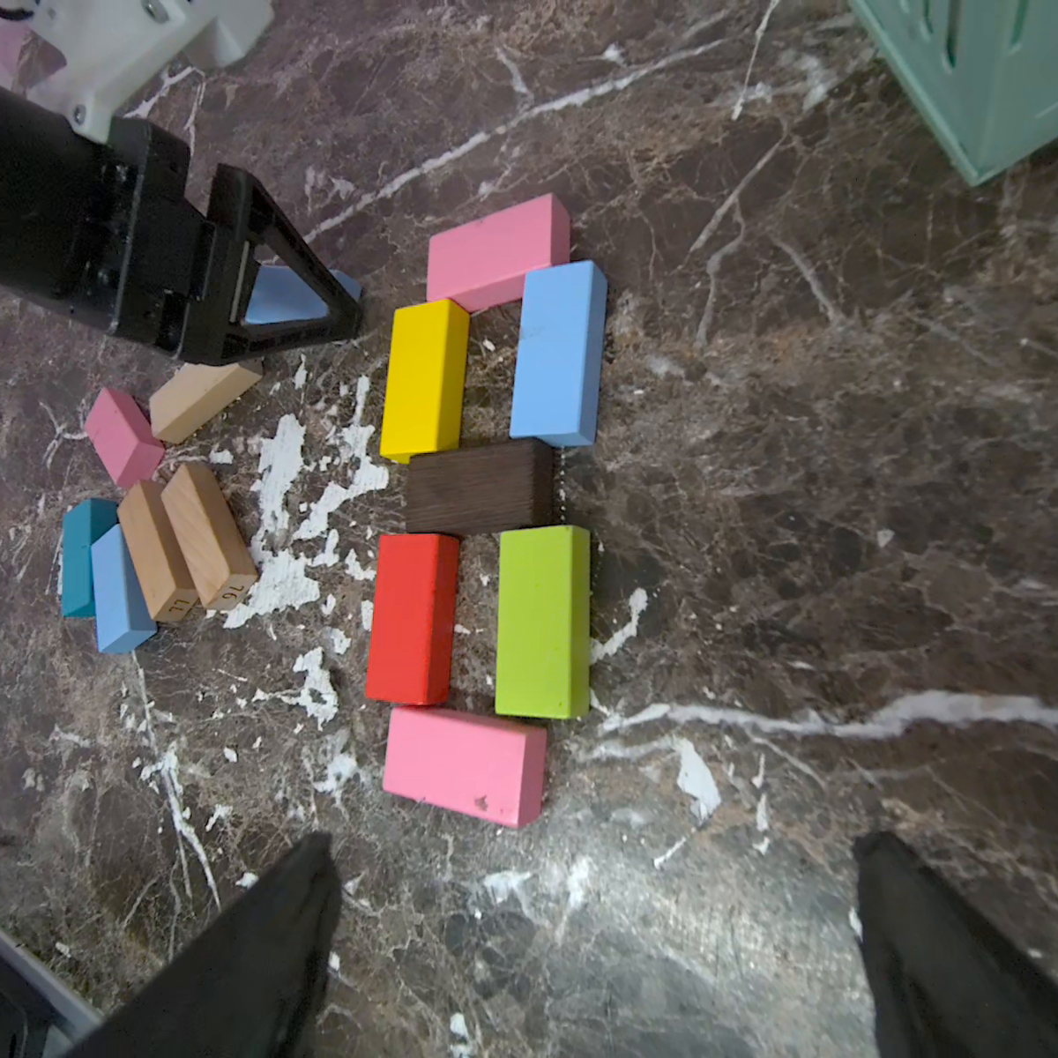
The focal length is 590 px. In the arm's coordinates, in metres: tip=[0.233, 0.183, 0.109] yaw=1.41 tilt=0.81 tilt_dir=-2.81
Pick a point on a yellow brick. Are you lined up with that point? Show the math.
Yellow brick: pixel (432, 328)
Where the gripper would land if it went straight down: (741, 778)
Error right in the image ≈ -0.113 m
Error up in the image ≈ 0.158 m
Image right, in the arm's axes = (cos(yaw), sin(yaw)) = (cos(1.41), sin(1.41)) = (0.160, 0.987)
Image up, in the arm's axes = (-sin(yaw), cos(yaw)) = (-0.987, 0.160)
Move = error right × image right + error up × image up = -0.113 × (0.160, 0.987) + 0.158 × (-0.987, 0.160) = (-0.174, -0.086) m
Goal = tip + move = (0.233, 0.183) + (-0.174, -0.086) = (0.059, 0.097) m
Distance to move = √((-0.174)² + (-0.086)²) = 0.194 m
Lined up (within 0.02 m)? 0.194 ≥ 0.02, so no
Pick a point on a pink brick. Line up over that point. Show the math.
Pink brick: pixel (485, 255)
Where the gripper would land if it went straight down: (741, 778)
Error right in the image ≈ -0.086 m
Error up in the image ≈ 0.182 m
Image right, in the arm's axes = (cos(yaw), sin(yaw)) = (cos(1.41), sin(1.41)) = (0.160, 0.987)
Image up, in the arm's axes = (-sin(yaw), cos(yaw)) = (-0.987, 0.160)
Move = error right × image right + error up × image up = -0.086 × (0.160, 0.987) + 0.182 × (-0.987, 0.160) = (-0.193, -0.056) m
Goal = tip + move = (0.233, 0.183) + (-0.193, -0.056) = (0.040, 0.127) m
Distance to move = √((-0.193)² + (-0.056)²) = 0.201 m
Lined up before moving (within 0.02 m)? 0.201 ≥ 0.02, so no
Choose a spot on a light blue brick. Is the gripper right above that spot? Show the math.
Light blue brick: pixel (561, 343)
Where the gripper would land if it went straight down: (741, 778)
Error right in the image ≈ -0.052 m
Error up in the image ≈ 0.137 m
Image right, in the arm's axes = (cos(yaw), sin(yaw)) = (cos(1.41), sin(1.41)) = (0.160, 0.987)
Image up, in the arm's axes = (-sin(yaw), cos(yaw)) = (-0.987, 0.160)
Move = error right × image right + error up × image up = -0.052 × (0.160, 0.987) + 0.137 × (-0.987, 0.160) = (-0.144, -0.029) m
Goal = tip + move = (0.233, 0.183) + (-0.144, -0.029) = (0.089, 0.154) m
Distance to move = √((-0.144)² + (-0.029)²) = 0.147 m
Lined up (within 0.02 m)? 0.147 ≥ 0.02, so no
